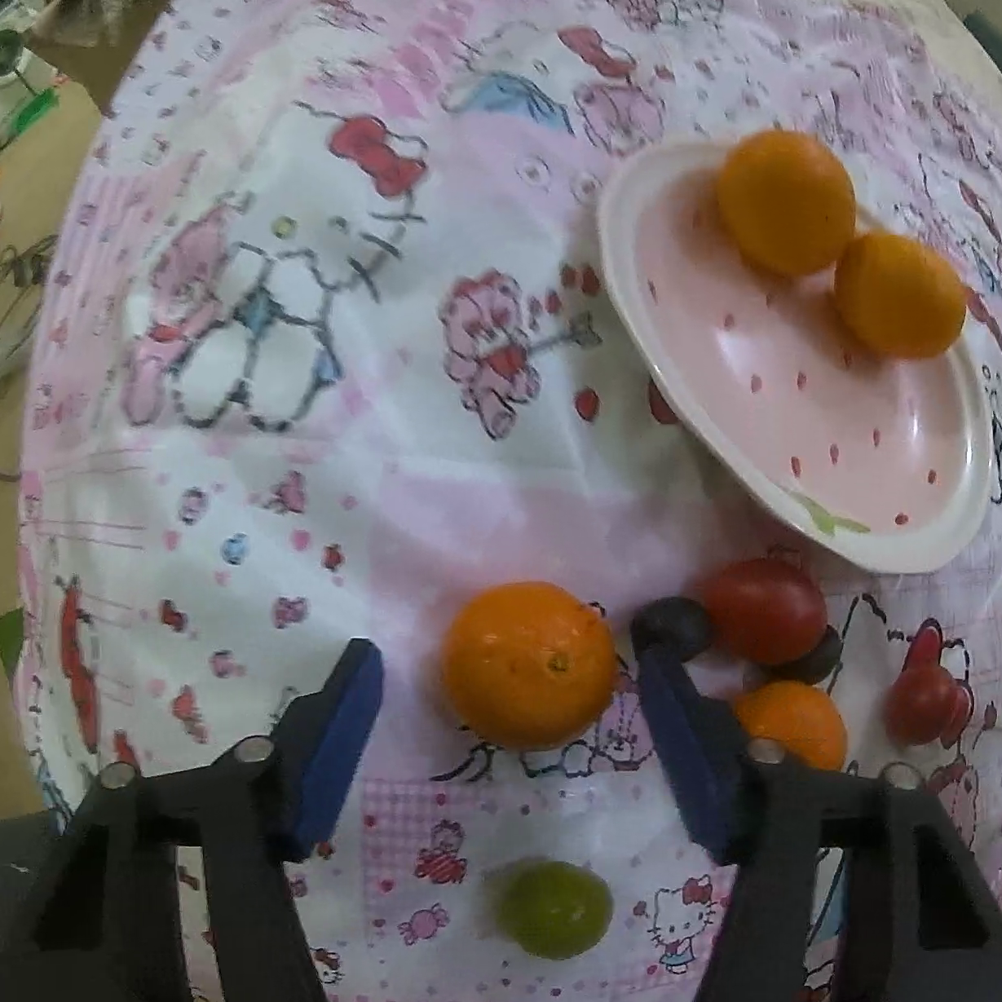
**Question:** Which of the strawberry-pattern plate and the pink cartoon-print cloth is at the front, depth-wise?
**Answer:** the pink cartoon-print cloth

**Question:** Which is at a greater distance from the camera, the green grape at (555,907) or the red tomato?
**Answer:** the red tomato

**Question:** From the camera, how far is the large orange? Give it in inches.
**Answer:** 4.2in

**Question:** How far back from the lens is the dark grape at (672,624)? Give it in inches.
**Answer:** 5.2in

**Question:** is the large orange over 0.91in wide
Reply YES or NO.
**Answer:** YES

